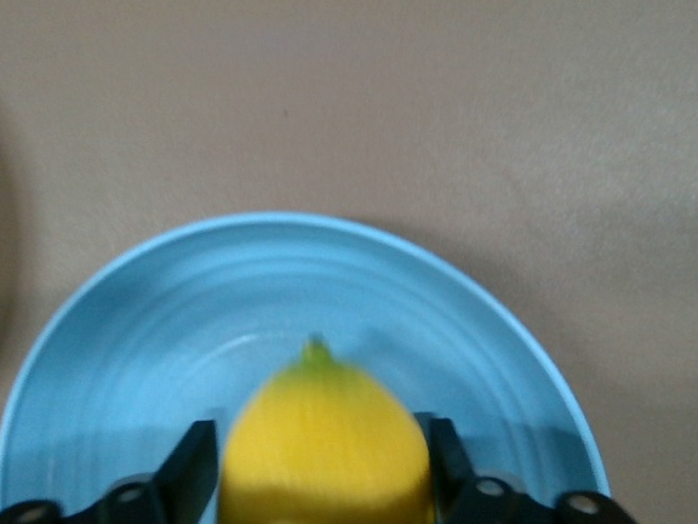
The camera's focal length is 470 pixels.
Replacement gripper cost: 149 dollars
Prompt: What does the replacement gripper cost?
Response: 149 dollars

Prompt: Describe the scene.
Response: A yellow, lemon-like object with a greenish tip sits between two black gripper fingers. Behind or beneath it is a round blue plate with faint circular ridges. The plate rests on a plain beige-brown surface.

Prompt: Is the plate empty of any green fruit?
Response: Yes, no green fruit on it

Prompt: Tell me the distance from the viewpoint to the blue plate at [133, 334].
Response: ~16.8cm

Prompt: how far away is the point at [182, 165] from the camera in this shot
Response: ~17.9cm

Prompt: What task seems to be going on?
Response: Picking or placing a yellow fruit

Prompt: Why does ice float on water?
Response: Ice floats because it is less dense than liquid water.

